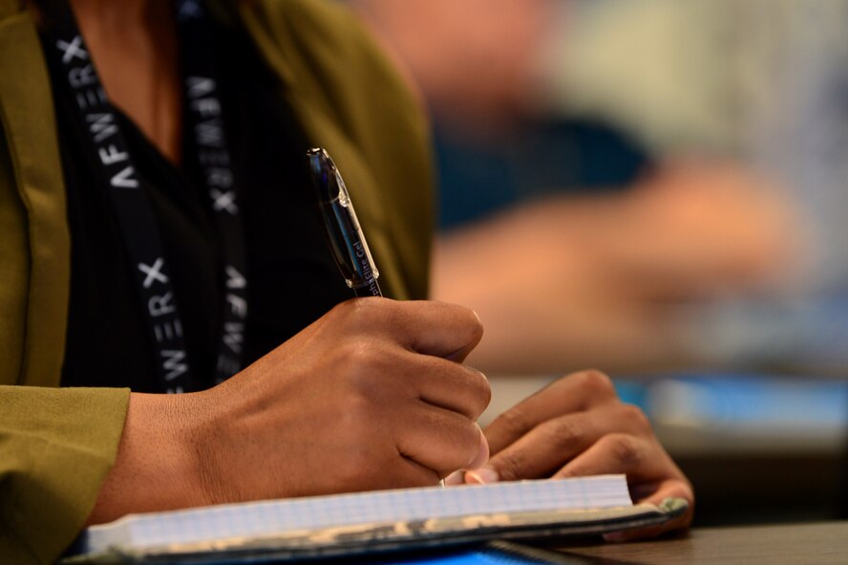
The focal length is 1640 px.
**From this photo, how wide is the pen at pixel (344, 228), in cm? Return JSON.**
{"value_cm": 1.3}

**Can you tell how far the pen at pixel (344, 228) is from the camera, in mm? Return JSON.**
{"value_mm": 636}

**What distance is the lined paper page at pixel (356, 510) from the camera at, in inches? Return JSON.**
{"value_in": 22.1}

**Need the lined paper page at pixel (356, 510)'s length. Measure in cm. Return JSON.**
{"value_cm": 18.5}

